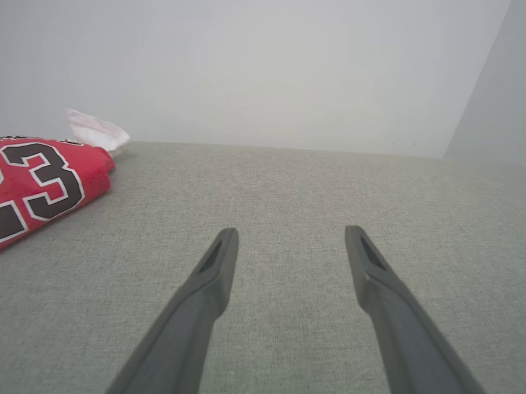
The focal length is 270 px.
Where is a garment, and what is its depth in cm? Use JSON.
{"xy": [28, 183], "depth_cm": 21.6}
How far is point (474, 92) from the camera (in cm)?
68.6
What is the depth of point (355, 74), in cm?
61.8
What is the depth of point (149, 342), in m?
0.058
